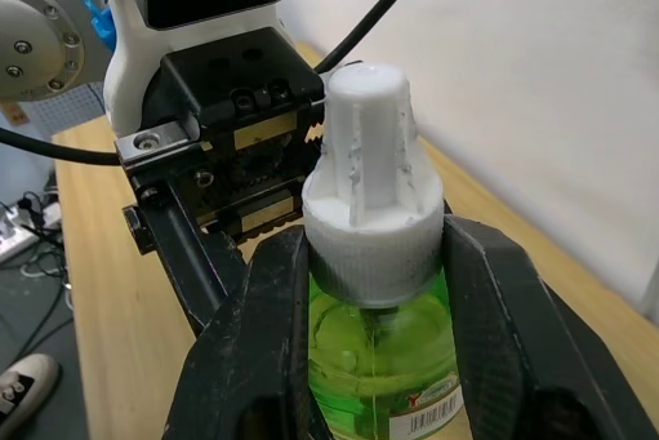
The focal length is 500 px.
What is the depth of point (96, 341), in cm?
33.2
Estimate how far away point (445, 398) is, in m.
0.107
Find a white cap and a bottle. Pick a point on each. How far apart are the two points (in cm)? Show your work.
White cap: at (374, 199), depth ≈ 8.3 cm
Bottle: at (386, 389), depth ≈ 9.9 cm
Offset in the image plane ≈ 3.8 cm
Depth offset = 9.9 − 8.3 = 1.6 cm
Distance = √(offset in the image plane² + depth offset²) = √(3.8² + 1.6²) = 4.1 cm
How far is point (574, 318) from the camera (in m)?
0.067
